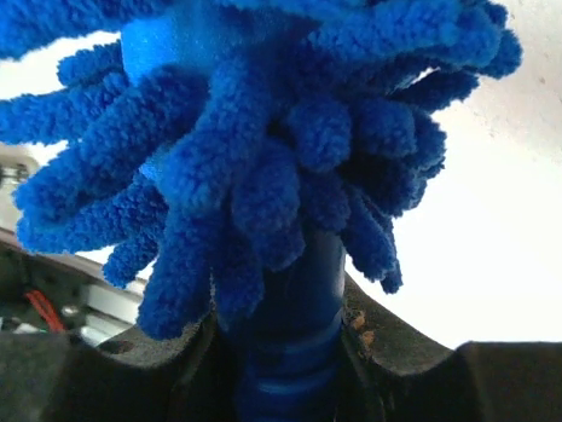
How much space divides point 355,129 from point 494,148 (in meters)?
0.26

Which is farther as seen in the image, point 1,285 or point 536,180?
point 1,285

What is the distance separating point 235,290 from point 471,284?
0.897 ft

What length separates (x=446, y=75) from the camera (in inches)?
3.51

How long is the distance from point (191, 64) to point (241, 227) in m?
0.03

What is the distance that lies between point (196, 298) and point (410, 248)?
274mm

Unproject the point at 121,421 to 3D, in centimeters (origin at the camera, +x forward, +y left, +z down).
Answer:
(4.5, 1.5, 2.0)

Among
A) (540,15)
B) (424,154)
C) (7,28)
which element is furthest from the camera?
(540,15)

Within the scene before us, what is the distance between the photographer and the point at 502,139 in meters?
0.30

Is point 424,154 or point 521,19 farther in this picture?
point 521,19

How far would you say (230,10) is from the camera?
6.9 centimetres

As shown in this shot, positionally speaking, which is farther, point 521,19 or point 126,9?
point 521,19

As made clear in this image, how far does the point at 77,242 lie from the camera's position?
0.261ft

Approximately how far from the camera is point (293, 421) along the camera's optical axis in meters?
0.10

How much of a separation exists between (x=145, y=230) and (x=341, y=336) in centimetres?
4.1

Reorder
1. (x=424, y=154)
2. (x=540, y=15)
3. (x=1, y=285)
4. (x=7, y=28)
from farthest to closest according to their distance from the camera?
(x=1, y=285) > (x=540, y=15) > (x=424, y=154) > (x=7, y=28)

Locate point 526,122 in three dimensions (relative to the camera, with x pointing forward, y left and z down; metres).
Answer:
(0.295, -0.153, -0.055)

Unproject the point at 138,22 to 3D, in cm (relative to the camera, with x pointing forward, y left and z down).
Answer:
(7.1, 2.1, -2.8)

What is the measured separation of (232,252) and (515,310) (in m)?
0.28

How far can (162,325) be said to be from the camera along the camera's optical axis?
0.07 m

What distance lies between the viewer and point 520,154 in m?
0.30

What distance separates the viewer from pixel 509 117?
298 millimetres

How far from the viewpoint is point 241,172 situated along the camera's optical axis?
0.219ft
